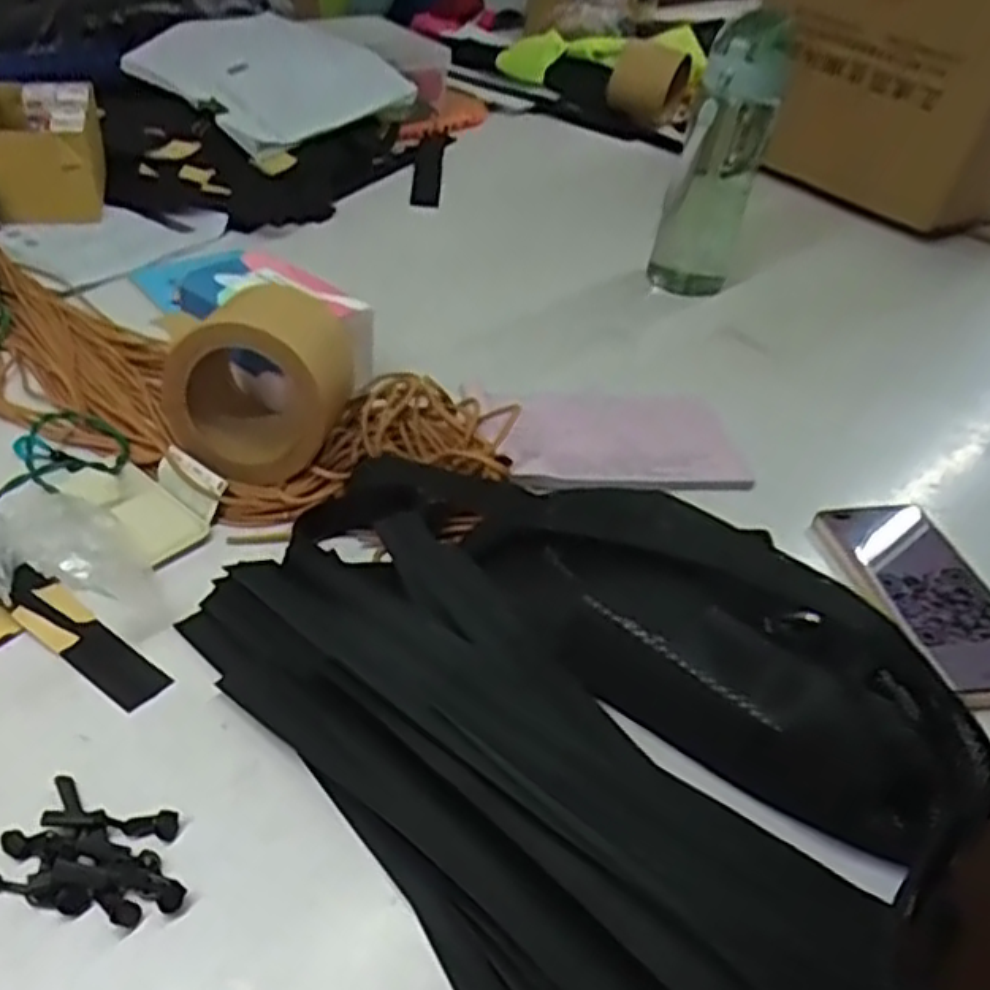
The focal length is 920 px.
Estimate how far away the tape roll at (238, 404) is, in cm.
61.2
